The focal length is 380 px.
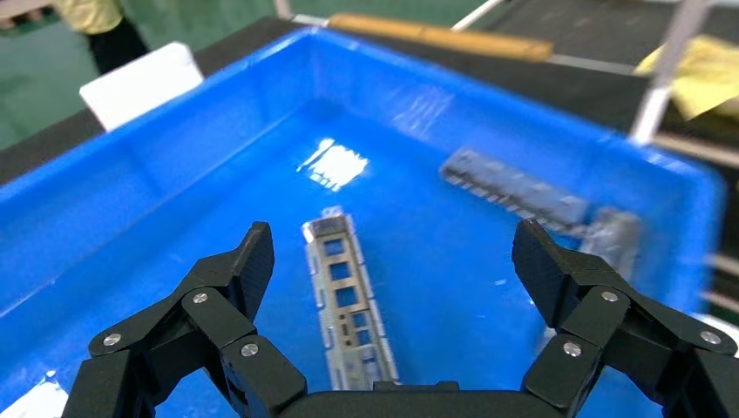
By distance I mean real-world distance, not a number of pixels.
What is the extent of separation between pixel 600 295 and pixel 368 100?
30.8 cm

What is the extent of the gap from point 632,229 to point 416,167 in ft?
0.552

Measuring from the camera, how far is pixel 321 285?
0.250 metres

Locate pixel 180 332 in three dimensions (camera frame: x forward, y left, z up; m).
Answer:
(0.101, 0.051, -0.032)

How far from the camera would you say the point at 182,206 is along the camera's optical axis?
12.43 inches

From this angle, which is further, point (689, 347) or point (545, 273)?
point (545, 273)

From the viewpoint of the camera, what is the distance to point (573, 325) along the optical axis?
0.094 m

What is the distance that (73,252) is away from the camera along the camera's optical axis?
10.85 inches

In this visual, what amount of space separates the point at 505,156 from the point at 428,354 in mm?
171

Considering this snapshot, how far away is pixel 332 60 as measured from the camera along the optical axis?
0.375 metres

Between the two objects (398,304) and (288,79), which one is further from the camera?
(288,79)

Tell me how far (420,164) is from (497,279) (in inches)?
4.98

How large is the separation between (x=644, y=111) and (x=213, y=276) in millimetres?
502

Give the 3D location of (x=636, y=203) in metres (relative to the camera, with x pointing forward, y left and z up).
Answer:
(0.264, -0.187, 0.007)

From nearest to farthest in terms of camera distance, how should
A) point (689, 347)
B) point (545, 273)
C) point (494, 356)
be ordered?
1. point (689, 347)
2. point (545, 273)
3. point (494, 356)

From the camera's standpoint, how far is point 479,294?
0.259 metres

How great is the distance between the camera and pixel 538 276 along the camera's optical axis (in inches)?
5.35

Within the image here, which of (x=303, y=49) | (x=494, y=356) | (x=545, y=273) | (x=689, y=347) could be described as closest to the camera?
(x=689, y=347)

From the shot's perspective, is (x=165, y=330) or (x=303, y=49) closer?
(x=165, y=330)

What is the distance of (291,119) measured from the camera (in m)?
0.388

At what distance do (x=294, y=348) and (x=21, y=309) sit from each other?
0.193m

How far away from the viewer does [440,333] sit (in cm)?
24.4

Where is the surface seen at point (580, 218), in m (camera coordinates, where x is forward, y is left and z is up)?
(0.278, -0.155, -0.003)
